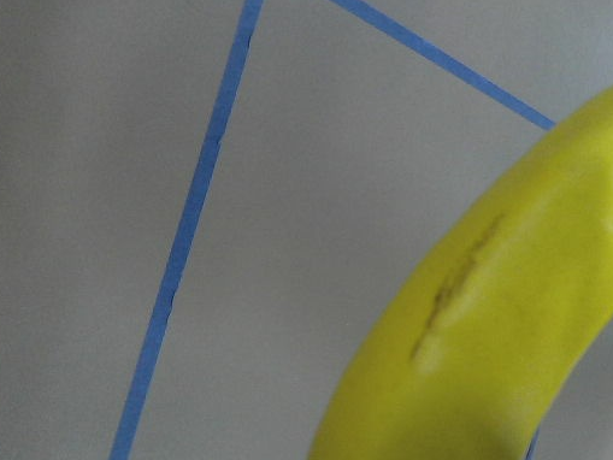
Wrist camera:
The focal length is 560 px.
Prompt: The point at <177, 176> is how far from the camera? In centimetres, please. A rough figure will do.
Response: Estimated at 29 cm.

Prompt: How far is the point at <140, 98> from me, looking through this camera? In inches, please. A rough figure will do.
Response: About 11 in from the camera.

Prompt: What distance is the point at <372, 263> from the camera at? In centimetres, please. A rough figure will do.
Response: Close to 38 cm.

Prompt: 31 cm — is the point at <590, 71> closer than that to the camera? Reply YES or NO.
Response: NO

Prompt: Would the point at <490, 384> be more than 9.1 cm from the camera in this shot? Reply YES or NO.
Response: YES

